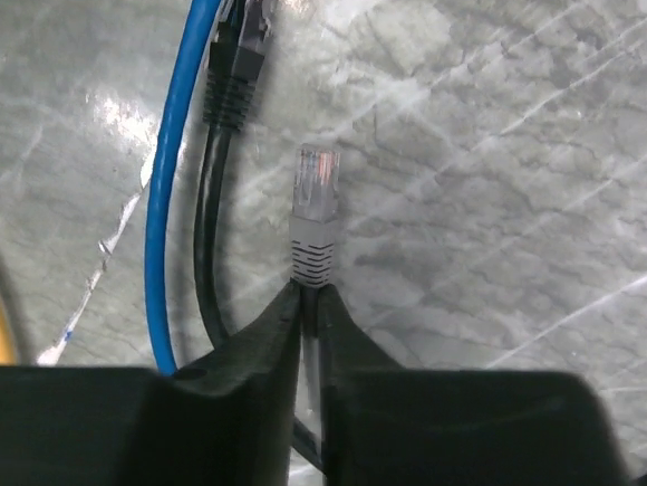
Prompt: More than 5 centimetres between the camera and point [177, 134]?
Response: yes

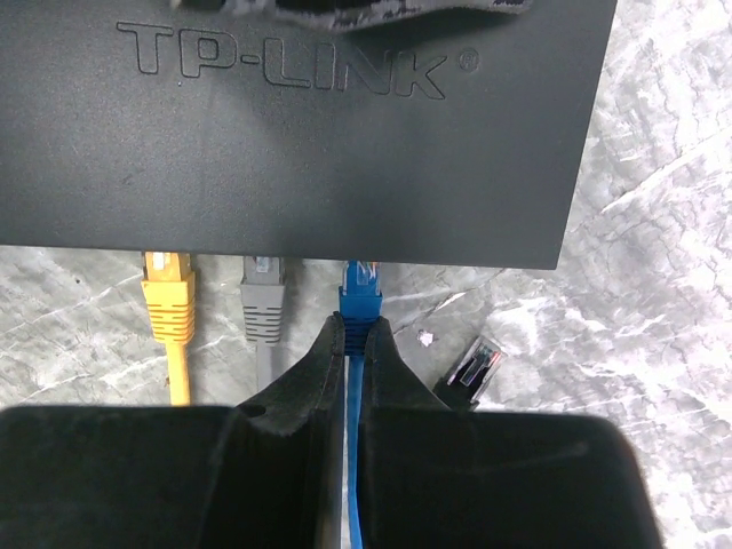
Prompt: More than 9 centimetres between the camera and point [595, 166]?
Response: yes

